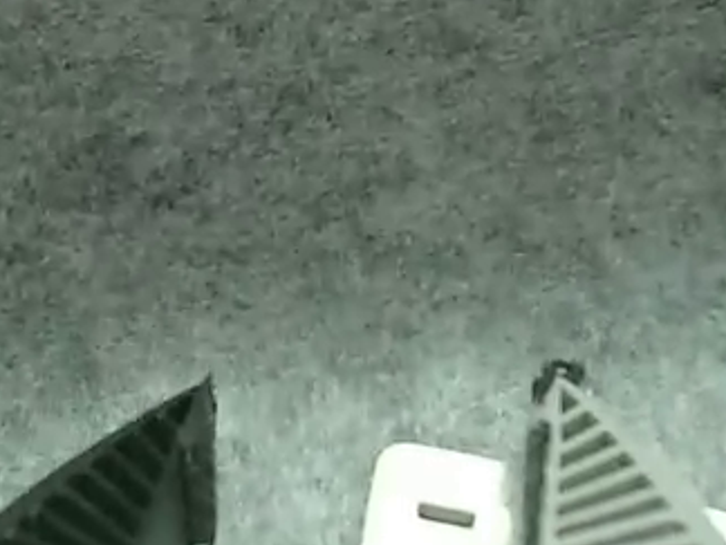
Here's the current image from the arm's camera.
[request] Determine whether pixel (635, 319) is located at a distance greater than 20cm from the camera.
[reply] no
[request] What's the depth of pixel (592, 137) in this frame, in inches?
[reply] 6.9in
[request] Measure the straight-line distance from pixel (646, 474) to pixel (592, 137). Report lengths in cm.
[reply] 8.1cm
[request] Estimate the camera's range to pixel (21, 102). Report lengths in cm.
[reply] 18.6cm
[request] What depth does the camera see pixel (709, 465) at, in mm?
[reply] 147mm
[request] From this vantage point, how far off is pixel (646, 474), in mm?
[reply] 109mm
